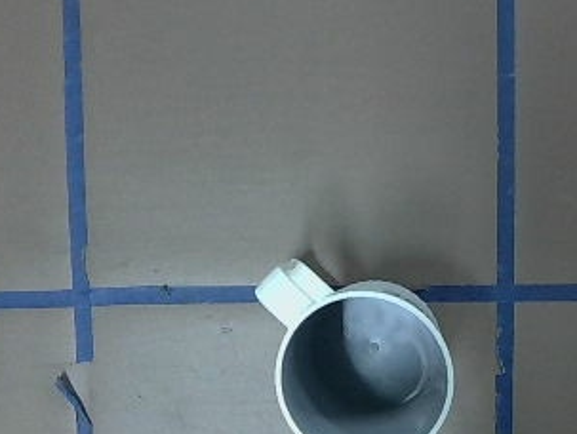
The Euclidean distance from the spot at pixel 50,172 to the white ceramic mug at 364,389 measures 213 millimetres.
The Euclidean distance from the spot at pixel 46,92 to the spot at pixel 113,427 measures 192 millimetres.
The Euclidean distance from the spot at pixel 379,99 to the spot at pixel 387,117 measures 10 millimetres.
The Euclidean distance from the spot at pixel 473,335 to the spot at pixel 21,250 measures 259 millimetres.
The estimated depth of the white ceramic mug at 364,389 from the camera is 502 millimetres.
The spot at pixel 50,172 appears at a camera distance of 521 millimetres.
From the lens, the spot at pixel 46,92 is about 518 millimetres away.
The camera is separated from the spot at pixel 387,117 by 493 millimetres.
